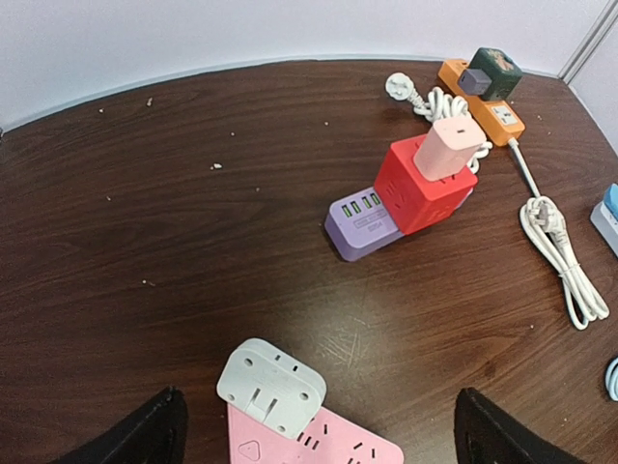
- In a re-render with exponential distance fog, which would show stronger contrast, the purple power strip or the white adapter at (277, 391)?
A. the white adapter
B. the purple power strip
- A
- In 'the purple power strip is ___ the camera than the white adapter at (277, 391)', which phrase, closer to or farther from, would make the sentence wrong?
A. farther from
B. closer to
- B
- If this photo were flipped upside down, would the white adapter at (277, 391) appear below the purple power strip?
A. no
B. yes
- A
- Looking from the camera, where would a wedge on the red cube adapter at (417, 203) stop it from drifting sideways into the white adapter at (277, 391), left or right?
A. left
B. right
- A
